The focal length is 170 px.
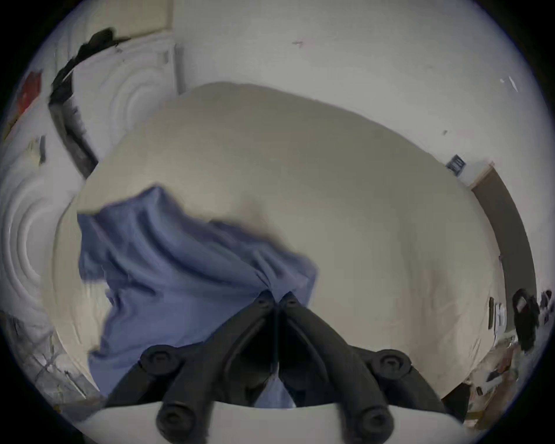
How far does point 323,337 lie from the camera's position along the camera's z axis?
0.203 feet

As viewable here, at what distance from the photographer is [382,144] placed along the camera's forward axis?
56.4cm

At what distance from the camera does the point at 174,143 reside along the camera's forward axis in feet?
1.17

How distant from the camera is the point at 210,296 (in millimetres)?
211

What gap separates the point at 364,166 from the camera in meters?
0.42

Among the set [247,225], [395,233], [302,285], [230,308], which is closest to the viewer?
[230,308]

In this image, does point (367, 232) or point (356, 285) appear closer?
point (356, 285)

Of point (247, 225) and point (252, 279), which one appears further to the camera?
point (247, 225)

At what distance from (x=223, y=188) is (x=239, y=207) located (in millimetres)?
55

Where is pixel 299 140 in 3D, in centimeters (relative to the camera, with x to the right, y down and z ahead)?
(6.3, -23.0, 43.0)

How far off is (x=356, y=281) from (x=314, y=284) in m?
0.08

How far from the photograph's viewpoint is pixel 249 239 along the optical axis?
260 millimetres

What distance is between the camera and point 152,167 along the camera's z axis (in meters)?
0.31

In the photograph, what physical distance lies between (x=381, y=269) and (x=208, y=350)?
0.32m

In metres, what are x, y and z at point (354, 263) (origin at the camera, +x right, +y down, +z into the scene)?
(0.136, 0.074, 0.266)

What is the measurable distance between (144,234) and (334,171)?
0.42m

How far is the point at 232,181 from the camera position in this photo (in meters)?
0.32

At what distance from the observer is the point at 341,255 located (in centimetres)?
27.1

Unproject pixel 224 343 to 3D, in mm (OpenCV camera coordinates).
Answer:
(-23, 52, 57)

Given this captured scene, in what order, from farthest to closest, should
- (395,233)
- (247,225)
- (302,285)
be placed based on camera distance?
(395,233)
(247,225)
(302,285)

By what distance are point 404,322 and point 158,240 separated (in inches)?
18.22

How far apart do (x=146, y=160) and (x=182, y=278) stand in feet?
1.07

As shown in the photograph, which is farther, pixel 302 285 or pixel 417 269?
pixel 417 269
